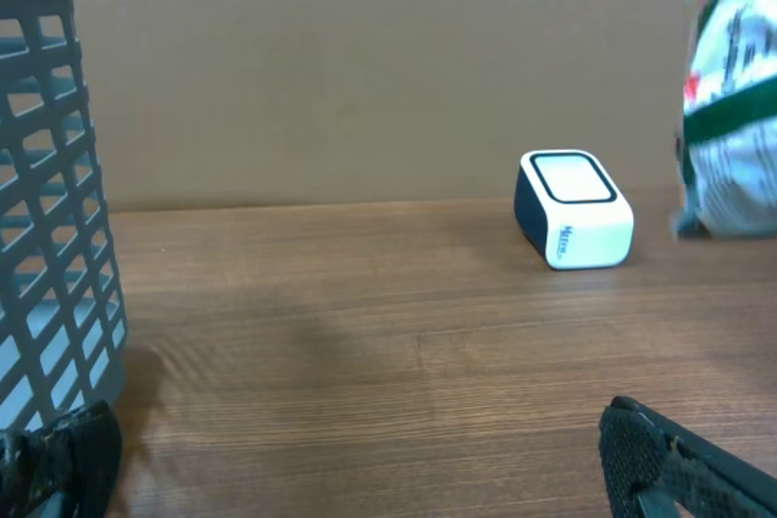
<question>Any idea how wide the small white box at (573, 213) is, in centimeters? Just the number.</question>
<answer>12.0</answer>
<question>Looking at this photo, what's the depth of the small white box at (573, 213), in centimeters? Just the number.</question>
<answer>45.0</answer>
